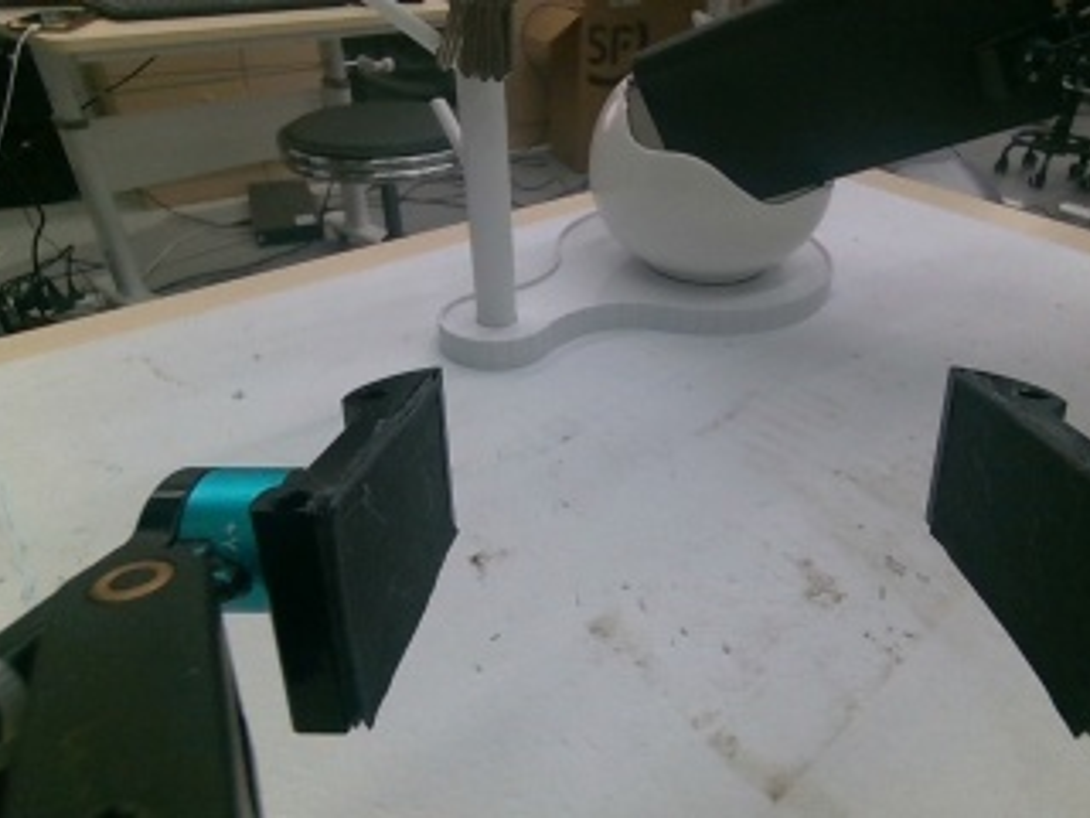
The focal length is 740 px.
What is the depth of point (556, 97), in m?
2.738
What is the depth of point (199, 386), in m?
0.334
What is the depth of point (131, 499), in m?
0.272
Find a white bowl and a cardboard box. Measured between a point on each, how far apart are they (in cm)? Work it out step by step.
White bowl: pixel (689, 223), depth ≈ 37.2 cm
Cardboard box: pixel (584, 35), depth ≈ 244.0 cm
Difference across the image ≈ 115.7 cm
Depth difference = 244.0 − 37.2 = 206.8 cm
Total distance = √(difference across the image² + depth difference²) = √(115.7² + 206.8²) = 237.0 cm
